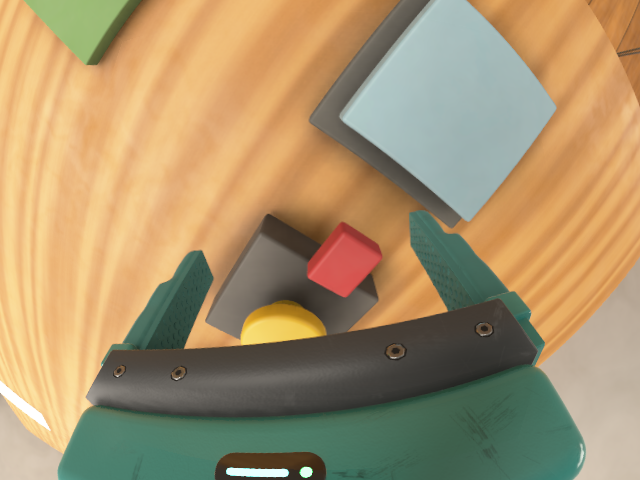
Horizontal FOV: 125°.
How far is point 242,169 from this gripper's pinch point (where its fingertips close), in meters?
0.117

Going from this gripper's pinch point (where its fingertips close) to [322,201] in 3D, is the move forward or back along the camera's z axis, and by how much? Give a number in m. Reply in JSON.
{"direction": "forward", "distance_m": 0.096}

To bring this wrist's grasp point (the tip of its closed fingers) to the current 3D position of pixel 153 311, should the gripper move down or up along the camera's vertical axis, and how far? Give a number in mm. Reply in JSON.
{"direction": "down", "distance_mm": 25}

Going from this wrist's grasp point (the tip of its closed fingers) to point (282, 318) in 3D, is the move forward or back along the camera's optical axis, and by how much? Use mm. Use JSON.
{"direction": "forward", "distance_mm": 53}

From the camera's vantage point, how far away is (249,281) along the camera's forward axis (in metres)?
0.238

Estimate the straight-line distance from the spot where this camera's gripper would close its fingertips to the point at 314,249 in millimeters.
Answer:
97

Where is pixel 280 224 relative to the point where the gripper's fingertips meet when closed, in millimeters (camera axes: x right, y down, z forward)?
(-26, -17, 94)

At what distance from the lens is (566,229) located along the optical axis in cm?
26.3

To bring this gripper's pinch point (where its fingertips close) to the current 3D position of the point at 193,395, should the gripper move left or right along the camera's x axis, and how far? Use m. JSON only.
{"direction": "left", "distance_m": 0.020}

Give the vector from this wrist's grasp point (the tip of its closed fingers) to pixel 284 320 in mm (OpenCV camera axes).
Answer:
(-18, 55, 54)

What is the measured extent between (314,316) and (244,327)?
55 millimetres

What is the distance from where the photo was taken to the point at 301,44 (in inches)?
7.33

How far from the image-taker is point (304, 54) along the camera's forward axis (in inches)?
7.48

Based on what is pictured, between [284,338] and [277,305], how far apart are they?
0.027 metres

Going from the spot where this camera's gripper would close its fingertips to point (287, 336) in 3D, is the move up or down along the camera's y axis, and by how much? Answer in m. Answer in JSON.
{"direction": "down", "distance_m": 0.070}

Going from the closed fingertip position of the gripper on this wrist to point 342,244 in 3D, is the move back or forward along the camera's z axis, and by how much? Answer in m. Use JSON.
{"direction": "forward", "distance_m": 0.040}

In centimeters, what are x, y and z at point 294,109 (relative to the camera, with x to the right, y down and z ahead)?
(-2.0, -10.1, 21.1)

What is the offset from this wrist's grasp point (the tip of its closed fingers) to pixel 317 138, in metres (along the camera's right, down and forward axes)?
(0.006, -0.084, 0.070)

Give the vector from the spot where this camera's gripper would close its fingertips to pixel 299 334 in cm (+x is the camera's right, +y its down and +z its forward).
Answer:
(-0.8, 6.7, 6.1)
